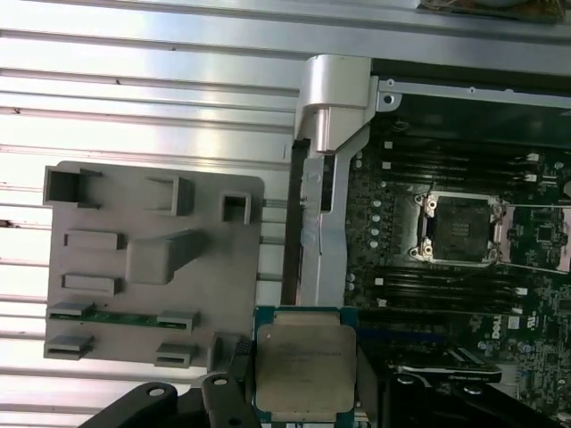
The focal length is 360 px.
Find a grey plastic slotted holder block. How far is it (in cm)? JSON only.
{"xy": [159, 253], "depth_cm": 23.4}
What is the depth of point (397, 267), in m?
0.367
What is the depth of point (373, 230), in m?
0.358
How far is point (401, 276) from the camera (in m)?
0.367
